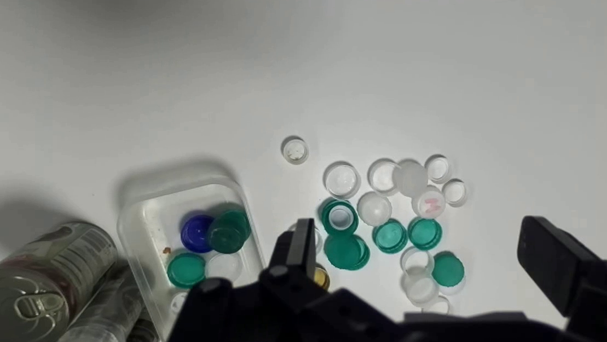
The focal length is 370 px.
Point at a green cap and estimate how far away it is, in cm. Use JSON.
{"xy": [424, 228], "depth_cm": 45.8}
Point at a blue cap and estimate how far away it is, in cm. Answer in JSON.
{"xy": [193, 235], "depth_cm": 38.9}
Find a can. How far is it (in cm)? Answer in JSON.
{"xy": [55, 271], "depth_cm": 29.4}
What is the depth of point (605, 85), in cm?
46.8
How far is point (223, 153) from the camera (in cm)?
39.0
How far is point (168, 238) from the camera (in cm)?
39.7
